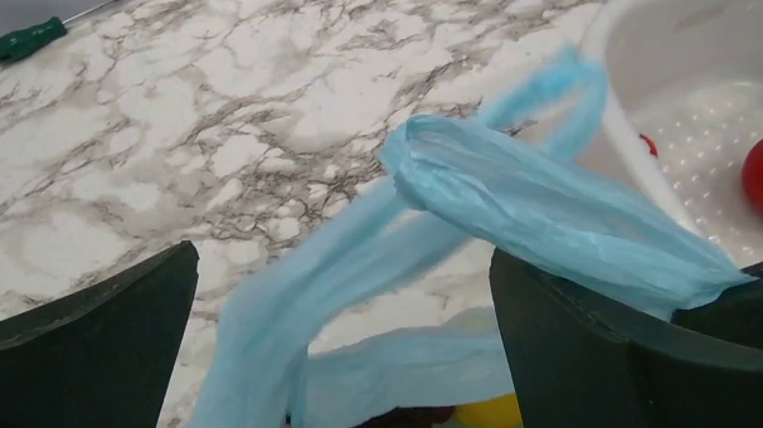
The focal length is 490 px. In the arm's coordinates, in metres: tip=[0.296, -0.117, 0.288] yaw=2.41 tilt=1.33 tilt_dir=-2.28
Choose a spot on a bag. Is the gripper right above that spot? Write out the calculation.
Bag: pixel (504, 190)
Spot straight below the gripper: (386, 370)
Error right in the image: about 0.045 m
Error up in the image: about 0.008 m
Image right, in the arm's axes = (cos(yaw), sin(yaw)) = (cos(2.41), sin(2.41)) = (-0.744, 0.668)
Image up, in the arm's axes = (-sin(yaw), cos(yaw)) = (-0.668, -0.744)
Move = error right * image right + error up * image up = 0.045 * (-0.744, 0.668) + 0.008 * (-0.668, -0.744) = (-0.039, 0.024) m
Goal = tip + move = (0.296, -0.117) + (-0.039, 0.024) = (0.257, -0.093) m
Length of the move = sqrt((-0.039)^2 + 0.024^2) = 0.046 m
Lined up (within 0.02 m)? 0.046 >= 0.02, so no
